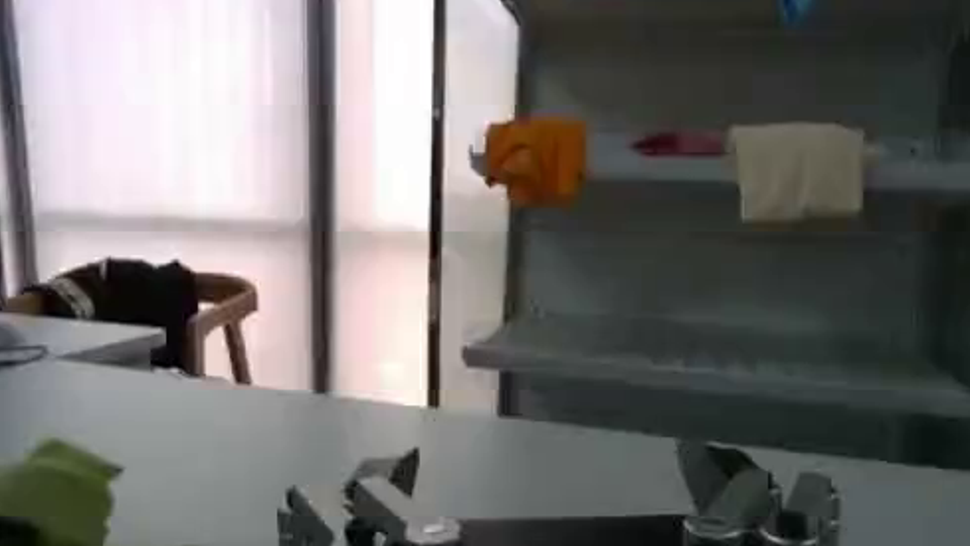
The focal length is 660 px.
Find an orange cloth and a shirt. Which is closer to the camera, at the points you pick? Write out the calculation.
Orange cloth: pixel (535, 155), depth: about 115.6 cm
Shirt: pixel (62, 499), depth: about 32.8 cm
Comparison: 32.8 < 115.6
Closer to the camera: shirt
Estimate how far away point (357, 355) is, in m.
2.037
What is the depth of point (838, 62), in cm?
137.0
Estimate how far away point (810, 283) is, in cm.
143.6
